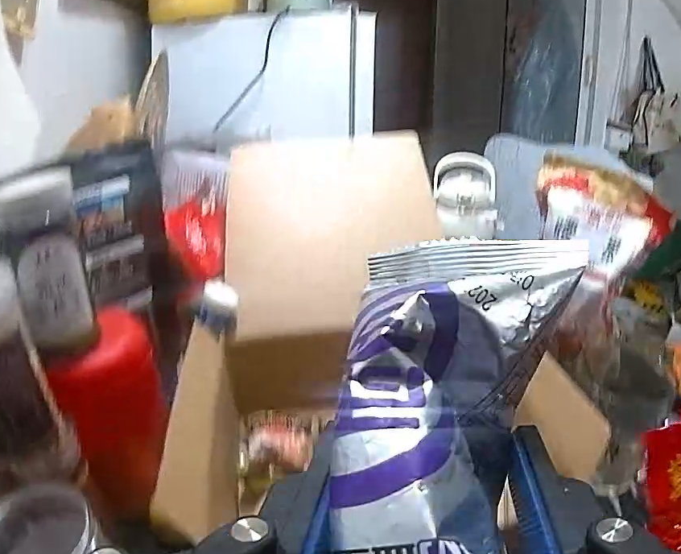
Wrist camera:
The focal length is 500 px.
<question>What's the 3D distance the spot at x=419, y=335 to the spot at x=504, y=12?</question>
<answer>135.9 inches</answer>
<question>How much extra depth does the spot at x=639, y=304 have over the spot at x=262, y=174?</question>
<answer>57.6 inches</answer>
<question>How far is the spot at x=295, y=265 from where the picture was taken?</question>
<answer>19.4 inches</answer>
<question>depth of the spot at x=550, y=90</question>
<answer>79.8 inches</answer>
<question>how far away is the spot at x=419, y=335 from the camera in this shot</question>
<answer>3.9 inches</answer>
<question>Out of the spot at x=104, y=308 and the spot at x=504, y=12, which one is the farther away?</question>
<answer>The spot at x=504, y=12</answer>
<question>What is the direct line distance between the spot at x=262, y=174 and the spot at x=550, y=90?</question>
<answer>76.9 inches</answer>
